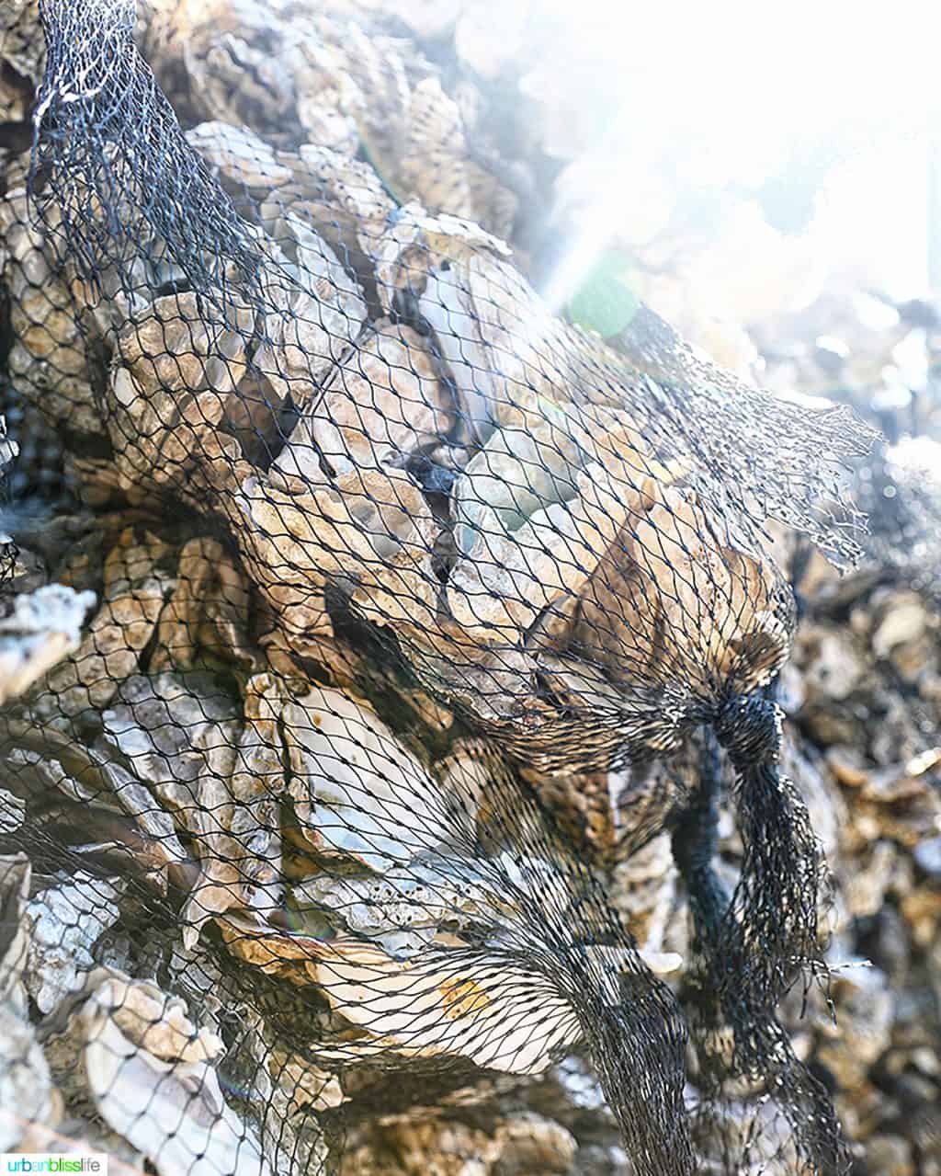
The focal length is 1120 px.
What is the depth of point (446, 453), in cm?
53.1
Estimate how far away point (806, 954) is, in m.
0.56
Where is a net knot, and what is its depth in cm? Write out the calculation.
Pixel: (750, 729)
Opposite edges: (741, 696), (756, 762)
Size in pixels = sqrt((756 - 741)^2 + (762 - 696)^2) = 68 px
Real size: about 3.4 cm
Distance from the camera = focal length * real size / size in pixels = 1120 * 3.4 / 68 = 56.0 cm
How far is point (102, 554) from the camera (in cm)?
55.9
